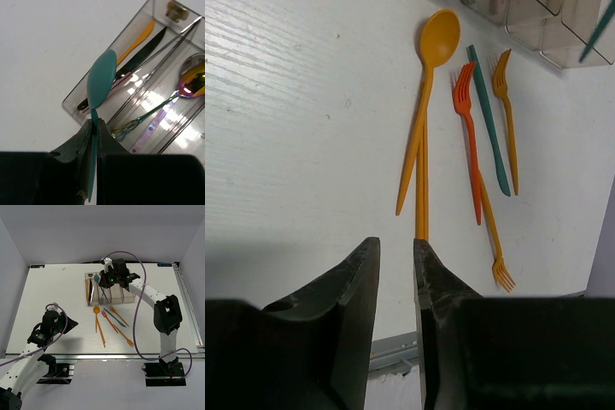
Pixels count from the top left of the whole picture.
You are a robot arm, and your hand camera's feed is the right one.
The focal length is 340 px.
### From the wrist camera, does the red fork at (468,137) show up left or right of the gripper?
right

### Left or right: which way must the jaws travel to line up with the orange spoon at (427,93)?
right

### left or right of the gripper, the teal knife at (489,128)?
right

